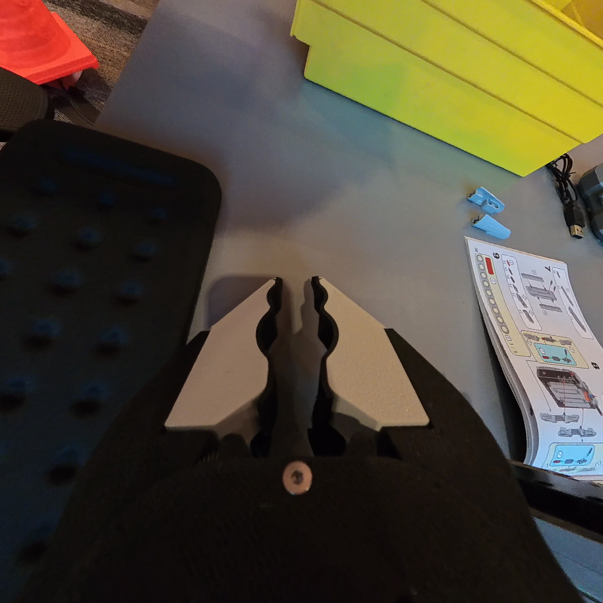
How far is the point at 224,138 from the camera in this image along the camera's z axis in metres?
0.18

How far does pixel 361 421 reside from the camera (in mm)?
65

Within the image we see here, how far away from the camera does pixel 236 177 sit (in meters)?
0.17

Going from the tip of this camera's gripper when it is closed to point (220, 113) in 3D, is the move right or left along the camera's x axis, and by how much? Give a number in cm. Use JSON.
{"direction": "left", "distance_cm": 5.8}

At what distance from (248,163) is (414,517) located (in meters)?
0.20

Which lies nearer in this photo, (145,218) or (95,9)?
(145,218)

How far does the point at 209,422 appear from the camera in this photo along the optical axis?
2.52 inches

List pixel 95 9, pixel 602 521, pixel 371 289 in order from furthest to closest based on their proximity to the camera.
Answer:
1. pixel 95 9
2. pixel 371 289
3. pixel 602 521

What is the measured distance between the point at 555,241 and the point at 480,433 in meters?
0.32

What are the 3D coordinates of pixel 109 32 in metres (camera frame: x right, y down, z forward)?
(-0.806, -1.127, 1.060)

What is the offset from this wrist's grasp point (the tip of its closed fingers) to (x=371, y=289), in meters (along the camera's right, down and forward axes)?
(0.051, 0.005, 0.025)

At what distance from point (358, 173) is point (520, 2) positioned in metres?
0.13

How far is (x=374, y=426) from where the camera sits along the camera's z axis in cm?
6.3

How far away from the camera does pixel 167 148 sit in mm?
165

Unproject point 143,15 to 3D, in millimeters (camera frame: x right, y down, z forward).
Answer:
(-716, -1292, 1143)

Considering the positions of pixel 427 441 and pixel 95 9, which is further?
pixel 95 9

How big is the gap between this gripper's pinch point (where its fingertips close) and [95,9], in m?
1.77

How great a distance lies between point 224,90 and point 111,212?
144 millimetres

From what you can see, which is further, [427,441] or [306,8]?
[306,8]

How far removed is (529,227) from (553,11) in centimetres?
16.4

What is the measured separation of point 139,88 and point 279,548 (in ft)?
0.82

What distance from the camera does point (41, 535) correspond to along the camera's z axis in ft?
0.27

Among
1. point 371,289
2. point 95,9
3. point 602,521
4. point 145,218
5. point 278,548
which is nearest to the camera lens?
point 278,548

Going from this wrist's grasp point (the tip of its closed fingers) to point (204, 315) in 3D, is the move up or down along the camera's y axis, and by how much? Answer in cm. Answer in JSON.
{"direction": "down", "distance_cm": 2.1}

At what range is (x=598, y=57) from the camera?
179mm

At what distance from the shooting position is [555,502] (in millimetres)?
91

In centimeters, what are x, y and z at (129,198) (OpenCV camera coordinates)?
(-8.7, -5.2, 12.8)
